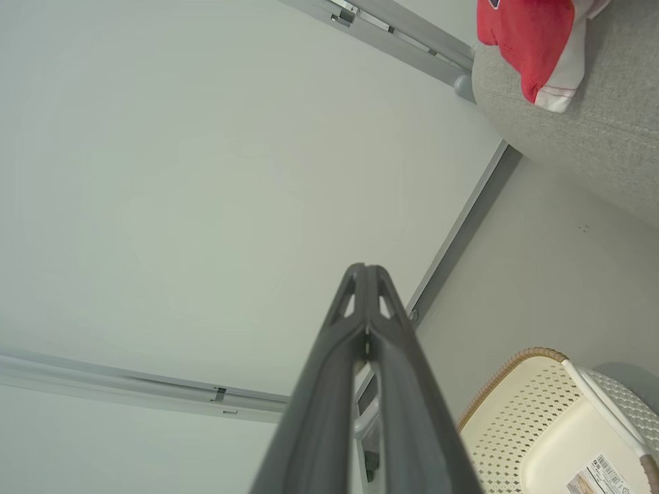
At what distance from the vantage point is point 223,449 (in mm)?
814

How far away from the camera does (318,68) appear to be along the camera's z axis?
628 mm

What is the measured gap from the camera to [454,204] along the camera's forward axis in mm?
771

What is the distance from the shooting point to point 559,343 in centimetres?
52.5

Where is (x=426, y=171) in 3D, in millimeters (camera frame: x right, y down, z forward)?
(216, -166, 730)

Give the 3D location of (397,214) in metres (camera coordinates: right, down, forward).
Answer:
(0.159, -0.075, 0.776)

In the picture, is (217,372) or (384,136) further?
(217,372)

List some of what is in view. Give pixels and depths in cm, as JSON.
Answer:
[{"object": "cushion", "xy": [657, 137], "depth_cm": 17.1}]

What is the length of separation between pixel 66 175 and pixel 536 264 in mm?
946

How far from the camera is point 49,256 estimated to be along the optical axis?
30.63 inches

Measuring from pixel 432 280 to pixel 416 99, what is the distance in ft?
1.689

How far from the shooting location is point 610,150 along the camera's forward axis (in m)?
0.211

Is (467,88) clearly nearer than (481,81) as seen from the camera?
No

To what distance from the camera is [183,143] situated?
68.2cm

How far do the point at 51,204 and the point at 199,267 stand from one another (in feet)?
1.044

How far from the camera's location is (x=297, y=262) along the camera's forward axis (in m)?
0.823

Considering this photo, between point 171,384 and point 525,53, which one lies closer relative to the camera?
point 525,53

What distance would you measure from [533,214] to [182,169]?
2.379 feet
